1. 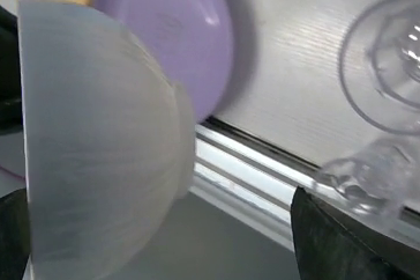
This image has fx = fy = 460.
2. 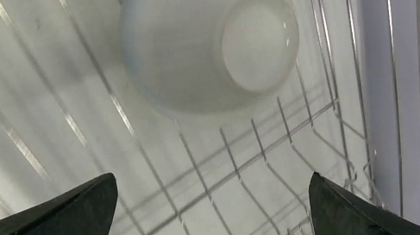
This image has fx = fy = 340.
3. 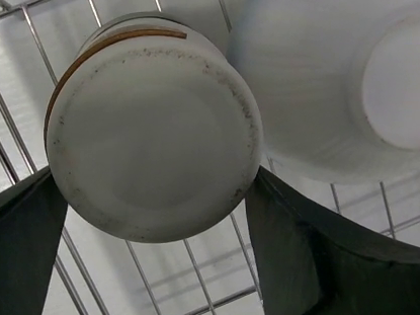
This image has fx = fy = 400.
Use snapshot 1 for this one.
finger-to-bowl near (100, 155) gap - 2.5 centimeters
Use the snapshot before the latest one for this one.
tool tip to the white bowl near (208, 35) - 7.2 centimeters
